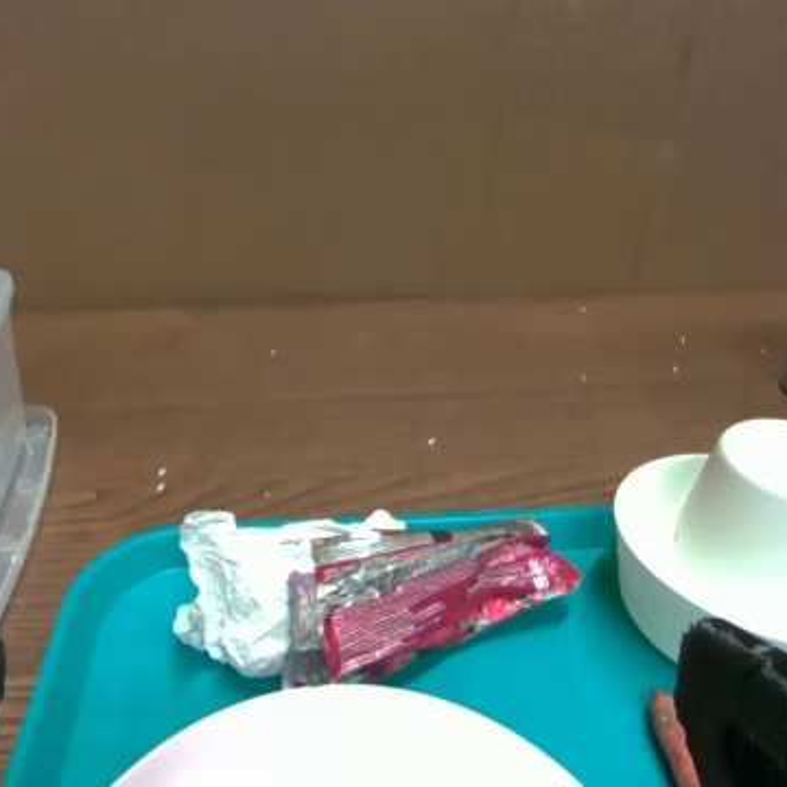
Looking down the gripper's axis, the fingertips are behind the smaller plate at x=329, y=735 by 9.2 cm.
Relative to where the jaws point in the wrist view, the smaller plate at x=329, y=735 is 13.4 cm down.
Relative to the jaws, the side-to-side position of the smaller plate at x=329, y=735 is 0.4 cm to the left.
